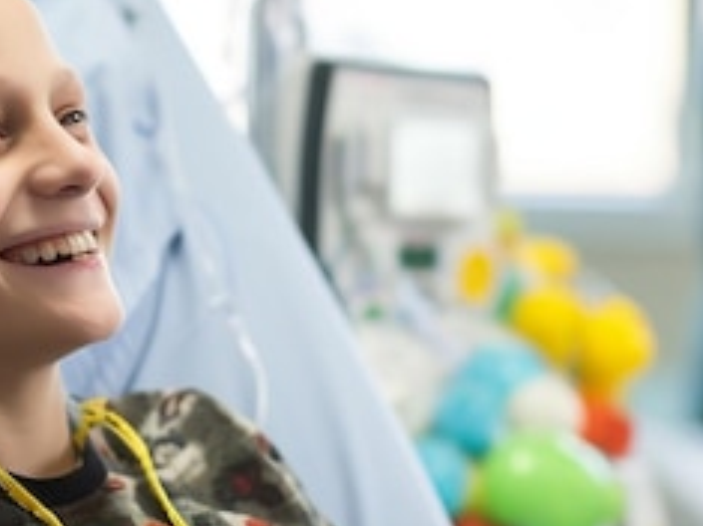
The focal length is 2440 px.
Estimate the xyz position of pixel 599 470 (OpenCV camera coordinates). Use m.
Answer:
(0.23, 0.20, 2.31)

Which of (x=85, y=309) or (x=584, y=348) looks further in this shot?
(x=584, y=348)

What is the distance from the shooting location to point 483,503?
91.1 inches

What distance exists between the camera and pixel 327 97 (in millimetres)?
2366

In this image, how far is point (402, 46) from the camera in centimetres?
476

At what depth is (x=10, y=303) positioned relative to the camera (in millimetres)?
1412

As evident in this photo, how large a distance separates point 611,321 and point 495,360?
287 mm

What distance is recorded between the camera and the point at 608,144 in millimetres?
5055

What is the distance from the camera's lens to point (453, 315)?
248 centimetres

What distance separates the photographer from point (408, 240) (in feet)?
8.01

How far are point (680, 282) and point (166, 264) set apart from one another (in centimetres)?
323

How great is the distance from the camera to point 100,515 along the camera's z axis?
1459mm

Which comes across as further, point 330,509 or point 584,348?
point 584,348

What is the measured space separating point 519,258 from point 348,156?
39cm

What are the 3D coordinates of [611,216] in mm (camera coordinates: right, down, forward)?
(524, -93, 4961)

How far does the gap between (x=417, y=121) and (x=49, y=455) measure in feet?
3.36

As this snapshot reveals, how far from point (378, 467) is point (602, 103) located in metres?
3.31

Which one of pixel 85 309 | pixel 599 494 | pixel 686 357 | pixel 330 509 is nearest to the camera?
pixel 85 309

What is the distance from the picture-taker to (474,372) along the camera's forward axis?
2.41 metres

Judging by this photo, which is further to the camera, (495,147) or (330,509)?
(495,147)

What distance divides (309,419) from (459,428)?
59 centimetres

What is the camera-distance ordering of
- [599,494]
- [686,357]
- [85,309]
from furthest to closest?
[686,357] > [599,494] > [85,309]

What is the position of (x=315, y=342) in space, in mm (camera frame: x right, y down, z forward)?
(-27, 60, 1836)
